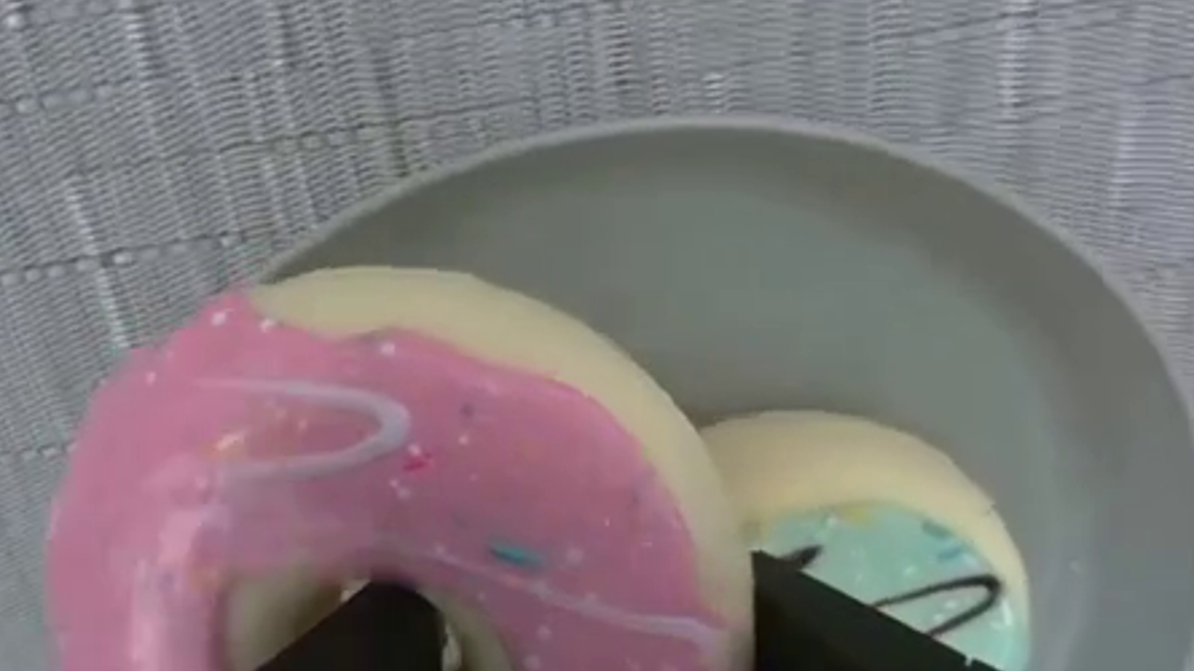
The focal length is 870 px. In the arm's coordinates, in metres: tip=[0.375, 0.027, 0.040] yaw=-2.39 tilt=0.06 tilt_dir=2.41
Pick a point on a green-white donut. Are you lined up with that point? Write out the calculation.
Green-white donut: at (878, 578)
Going straight down, the gripper lands at: (588, 582)
Offset right in the picture ≈ 0.046 m
Offset up in the picture ≈ -0.011 m
Picture right, in the arm's axes = (cos(yaw), sin(yaw)) = (cos(-2.39), sin(-2.39)) = (-0.731, -0.683)
Picture up, in the arm's axes = (-sin(yaw), cos(yaw)) = (0.683, -0.731)
Move = offset right × picture right + offset up × picture up = 0.046 × (-0.731, -0.683) + (-0.011) × (0.683, -0.731) = (-0.041, -0.023) m
New position = tip + move = (0.375, 0.027) + (-0.041, -0.023) = (0.334, 0.004) m
Distance to move = √((-0.041)² + (-0.023)²) = 0.047 m
Lined up (within 0.02 m)? 0.047 ≥ 0.02, so no
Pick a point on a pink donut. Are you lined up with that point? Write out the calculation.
Pink donut: at (409, 527)
Going straight down, the gripper lands at: (588, 582)
Offset right in the picture ≈ -0.019 m
Offset up in the picture ≈ 0.019 m
Picture right, in the arm's axes = (cos(yaw), sin(yaw)) = (cos(-2.39), sin(-2.39)) = (-0.731, -0.683)
Picture up, in the arm's axes = (-sin(yaw), cos(yaw)) = (0.683, -0.731)
Move = offset right × picture right + offset up × picture up = -0.019 × (-0.731, -0.683) + 0.019 × (0.683, -0.731) = (0.027, -0.001) m
New position = tip + move = (0.375, 0.027) + (0.027, -0.001) = (0.402, 0.026) m
Distance to move = √(0.027² + (-0.001)²) = 0.027 m
Lined up (within 0.02 m)? 0.027 ≥ 0.02, so no
